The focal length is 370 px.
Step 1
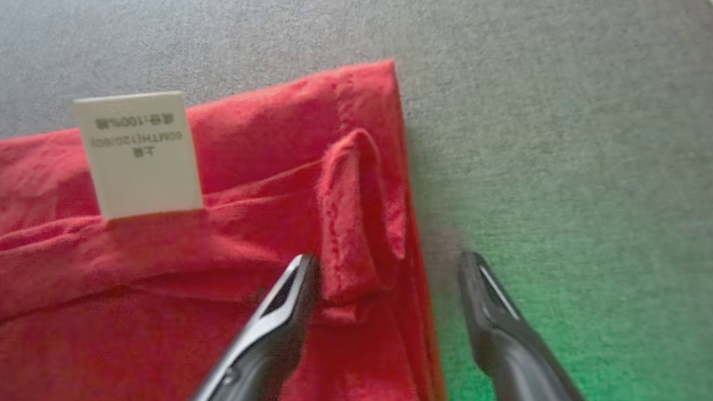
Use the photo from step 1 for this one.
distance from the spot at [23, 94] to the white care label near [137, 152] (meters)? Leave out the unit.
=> 0.120
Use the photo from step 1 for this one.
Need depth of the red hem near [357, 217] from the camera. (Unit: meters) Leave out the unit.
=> 0.094
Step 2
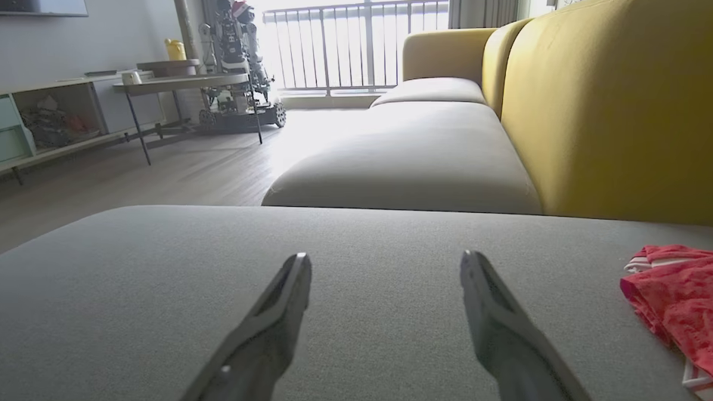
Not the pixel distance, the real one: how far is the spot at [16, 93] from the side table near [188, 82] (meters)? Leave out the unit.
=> 0.903
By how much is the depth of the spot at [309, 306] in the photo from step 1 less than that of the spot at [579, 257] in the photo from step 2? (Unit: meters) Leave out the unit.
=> 0.274
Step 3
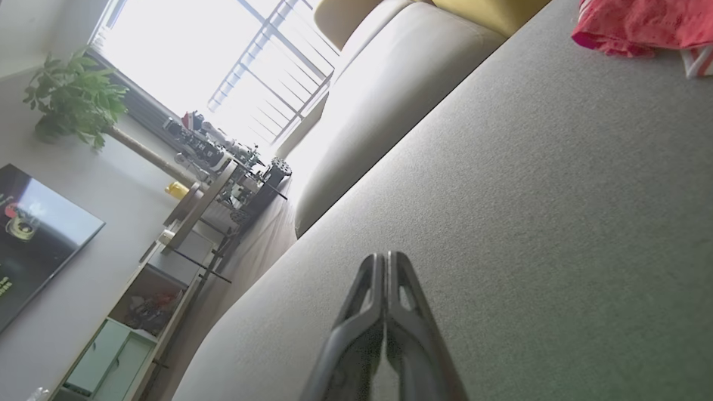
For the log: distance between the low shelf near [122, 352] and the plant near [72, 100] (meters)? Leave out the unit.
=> 2.323
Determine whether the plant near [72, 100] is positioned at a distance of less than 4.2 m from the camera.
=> Yes.
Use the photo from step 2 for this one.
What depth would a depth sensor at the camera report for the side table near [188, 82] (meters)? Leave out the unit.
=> 2.537
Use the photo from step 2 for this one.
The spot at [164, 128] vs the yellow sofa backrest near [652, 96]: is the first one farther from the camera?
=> Yes.
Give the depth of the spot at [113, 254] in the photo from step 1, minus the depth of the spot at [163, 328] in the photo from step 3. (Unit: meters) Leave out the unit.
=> -2.363
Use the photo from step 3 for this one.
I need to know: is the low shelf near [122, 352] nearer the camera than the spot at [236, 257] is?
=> Yes.
